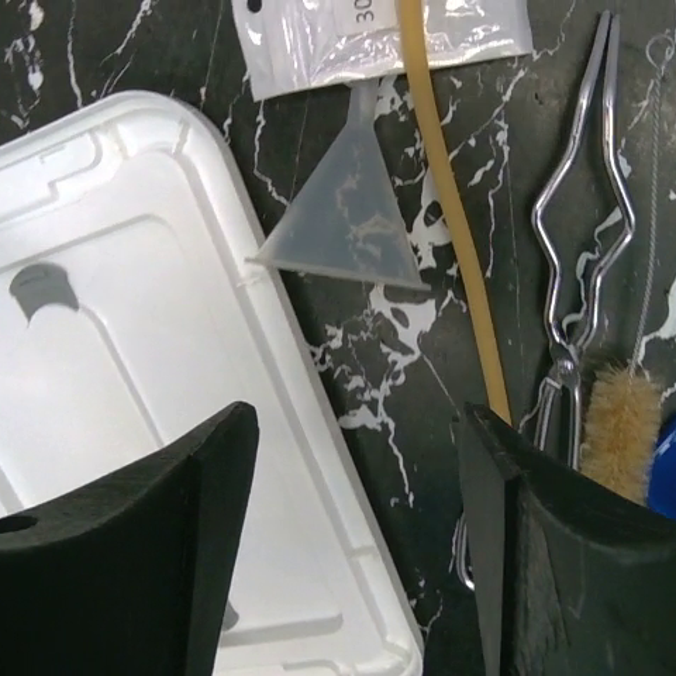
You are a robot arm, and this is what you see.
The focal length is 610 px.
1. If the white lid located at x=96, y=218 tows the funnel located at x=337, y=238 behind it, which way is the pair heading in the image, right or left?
Left
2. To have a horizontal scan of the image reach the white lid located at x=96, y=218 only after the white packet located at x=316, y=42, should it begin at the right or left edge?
Right
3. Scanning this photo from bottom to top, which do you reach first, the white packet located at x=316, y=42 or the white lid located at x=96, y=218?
The white lid
